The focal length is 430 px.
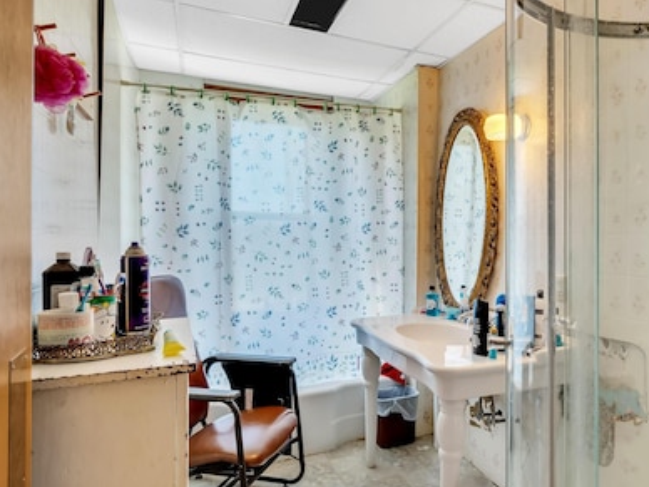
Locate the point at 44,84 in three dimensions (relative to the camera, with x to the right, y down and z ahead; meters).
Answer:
(-0.65, -0.39, 1.19)

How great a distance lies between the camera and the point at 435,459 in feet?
7.65

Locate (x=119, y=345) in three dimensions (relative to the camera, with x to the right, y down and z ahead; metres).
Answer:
(-0.49, 0.25, 1.21)

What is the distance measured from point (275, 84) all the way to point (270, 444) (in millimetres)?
2183

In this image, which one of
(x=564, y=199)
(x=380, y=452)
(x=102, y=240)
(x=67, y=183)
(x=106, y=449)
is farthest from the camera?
(x=380, y=452)

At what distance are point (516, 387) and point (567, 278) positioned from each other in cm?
38

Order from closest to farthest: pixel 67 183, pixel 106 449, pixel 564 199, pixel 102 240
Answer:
pixel 564 199 < pixel 106 449 < pixel 67 183 < pixel 102 240

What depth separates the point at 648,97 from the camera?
1.11 metres

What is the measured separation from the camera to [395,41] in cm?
220

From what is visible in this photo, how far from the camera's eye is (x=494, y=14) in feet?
6.06

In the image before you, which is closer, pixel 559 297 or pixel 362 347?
pixel 559 297

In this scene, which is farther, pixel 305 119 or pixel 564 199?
pixel 305 119

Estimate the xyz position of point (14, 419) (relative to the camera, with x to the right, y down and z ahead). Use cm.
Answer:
(-49, 29, 83)

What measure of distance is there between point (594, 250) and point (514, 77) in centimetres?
48

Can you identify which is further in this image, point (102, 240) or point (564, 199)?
point (102, 240)

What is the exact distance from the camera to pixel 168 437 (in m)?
1.09

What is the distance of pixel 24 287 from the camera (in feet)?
2.85

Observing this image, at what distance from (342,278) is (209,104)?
129cm

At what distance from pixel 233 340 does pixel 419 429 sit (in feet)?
4.05

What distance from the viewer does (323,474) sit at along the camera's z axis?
2312mm

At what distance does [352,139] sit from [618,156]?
183cm

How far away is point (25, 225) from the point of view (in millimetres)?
844

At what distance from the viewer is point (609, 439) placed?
3.46ft
